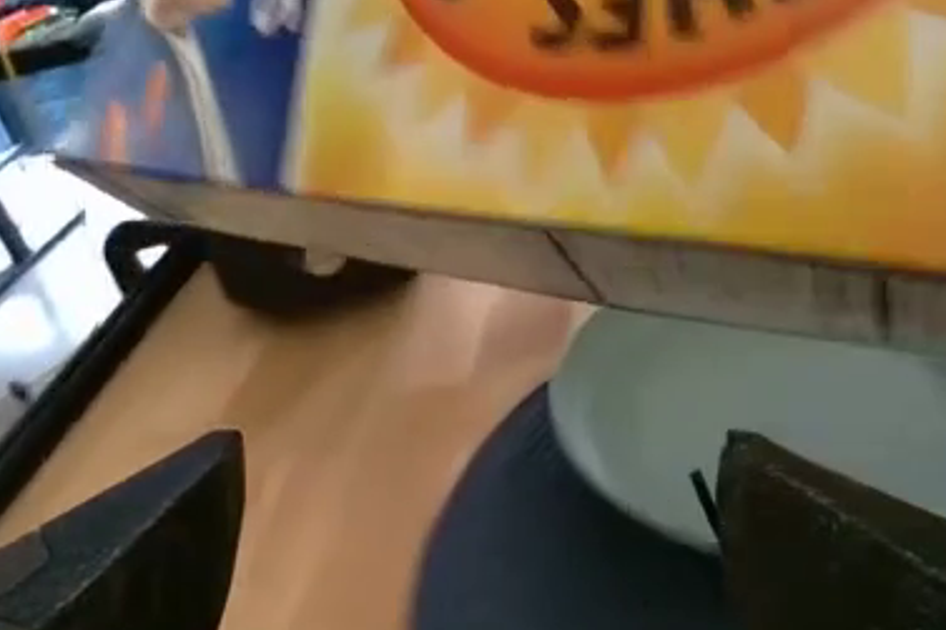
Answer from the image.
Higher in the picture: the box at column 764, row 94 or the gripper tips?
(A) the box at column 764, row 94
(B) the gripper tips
A
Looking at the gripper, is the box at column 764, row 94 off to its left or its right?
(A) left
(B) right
B
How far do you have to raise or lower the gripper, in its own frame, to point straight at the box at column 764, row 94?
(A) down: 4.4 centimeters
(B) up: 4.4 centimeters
B
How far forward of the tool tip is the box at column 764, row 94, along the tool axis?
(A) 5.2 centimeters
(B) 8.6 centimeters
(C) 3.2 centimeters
A
